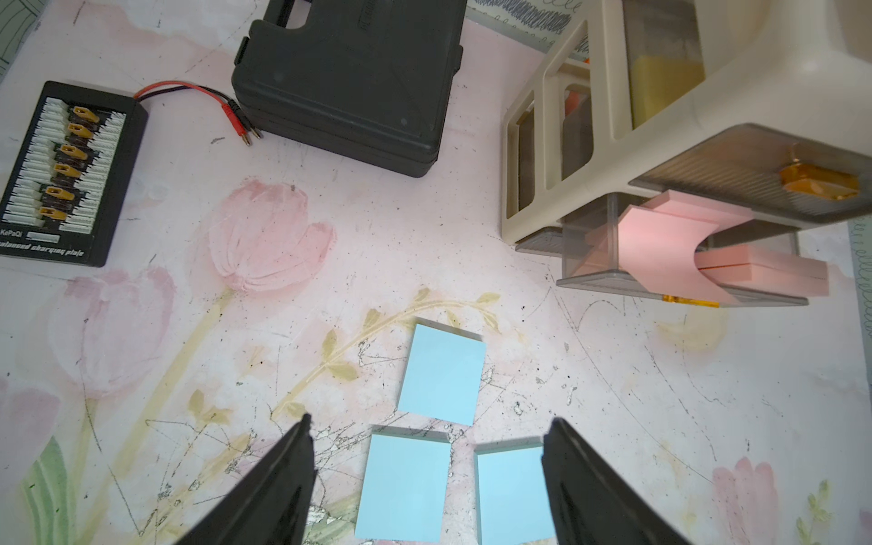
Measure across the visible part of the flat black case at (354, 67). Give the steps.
Physical span ≈ 18.8 cm
Endpoints: (242, 40), (450, 91)
Apparent span = √((450 - 242)² + (91 - 40)²) = 214 px
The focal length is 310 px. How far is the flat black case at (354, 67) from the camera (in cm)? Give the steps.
Depth = focal length × physical span / apparent span = 310 × 18.8 / 214 = 27.2 cm
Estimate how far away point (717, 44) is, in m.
0.137
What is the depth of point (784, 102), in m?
0.120
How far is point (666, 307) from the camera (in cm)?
39.4
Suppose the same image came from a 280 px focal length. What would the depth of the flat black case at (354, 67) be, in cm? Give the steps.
Depth = focal length × physical span / apparent span = 280 × 18.8 / 214 = 24.6 cm
